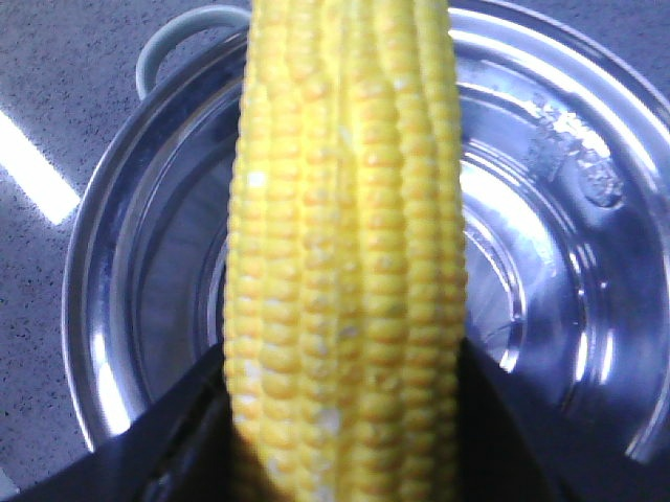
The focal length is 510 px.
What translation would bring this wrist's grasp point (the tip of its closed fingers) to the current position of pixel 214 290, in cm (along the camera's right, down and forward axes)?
(-5.9, -0.7, 13.1)

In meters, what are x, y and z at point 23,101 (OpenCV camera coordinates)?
(-0.238, -0.106, 0.403)

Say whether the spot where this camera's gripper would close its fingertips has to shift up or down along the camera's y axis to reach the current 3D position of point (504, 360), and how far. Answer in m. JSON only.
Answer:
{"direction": "down", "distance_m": 0.028}

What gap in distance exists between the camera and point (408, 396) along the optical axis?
0.087 meters

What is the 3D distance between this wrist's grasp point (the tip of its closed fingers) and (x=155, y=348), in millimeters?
117

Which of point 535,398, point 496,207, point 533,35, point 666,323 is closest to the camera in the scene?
point 535,398

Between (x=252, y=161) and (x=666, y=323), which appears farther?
(x=666, y=323)

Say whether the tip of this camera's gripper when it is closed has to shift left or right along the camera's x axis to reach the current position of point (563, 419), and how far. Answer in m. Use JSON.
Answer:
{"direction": "right", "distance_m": 0.031}

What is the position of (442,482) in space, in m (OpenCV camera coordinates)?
(0.018, 0.040, 0.084)

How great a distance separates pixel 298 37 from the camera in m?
0.097

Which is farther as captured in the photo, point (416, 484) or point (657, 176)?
point (657, 176)

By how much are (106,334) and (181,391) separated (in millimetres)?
121

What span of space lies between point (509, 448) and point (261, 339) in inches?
1.66

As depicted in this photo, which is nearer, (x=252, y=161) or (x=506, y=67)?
(x=252, y=161)

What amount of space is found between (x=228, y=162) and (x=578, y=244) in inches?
6.40

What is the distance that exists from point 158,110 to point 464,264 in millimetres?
162

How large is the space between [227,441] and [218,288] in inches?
6.98

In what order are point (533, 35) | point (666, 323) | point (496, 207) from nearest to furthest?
point (666, 323), point (533, 35), point (496, 207)

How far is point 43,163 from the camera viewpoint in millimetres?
381

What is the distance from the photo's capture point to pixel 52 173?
0.377 m

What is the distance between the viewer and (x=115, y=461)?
0.068 m

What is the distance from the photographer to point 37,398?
321mm

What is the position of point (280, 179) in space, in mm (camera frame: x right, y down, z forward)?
(-9, -11, 94)

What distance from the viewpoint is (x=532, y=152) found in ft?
0.767

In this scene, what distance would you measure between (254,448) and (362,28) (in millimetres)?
77

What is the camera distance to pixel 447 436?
0.080 m

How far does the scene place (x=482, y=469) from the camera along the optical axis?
67 mm
